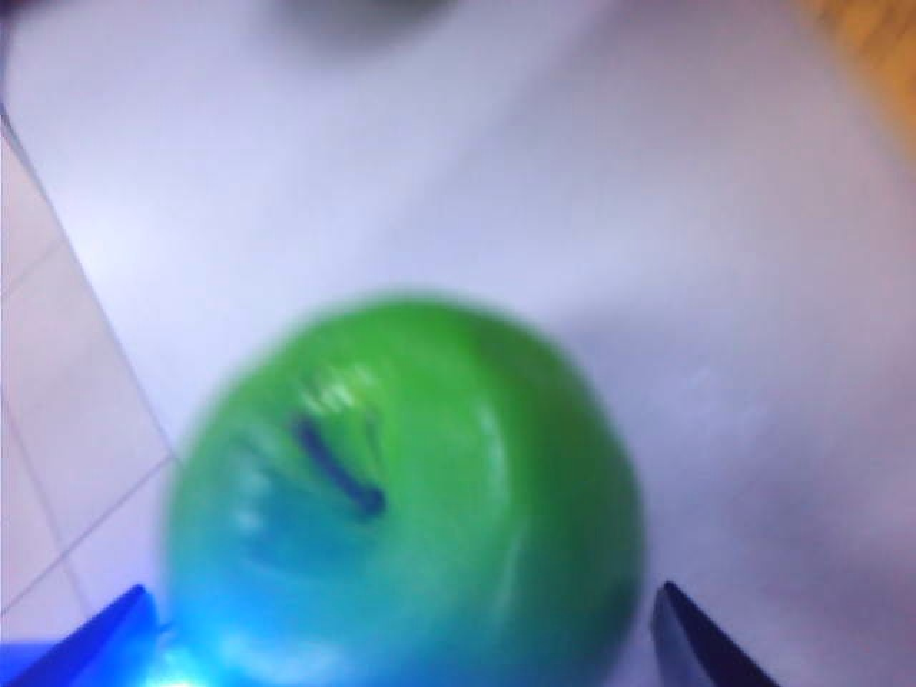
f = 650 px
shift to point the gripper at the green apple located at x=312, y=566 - 1.3 centimetres to the left and 0.5 centimetres up.
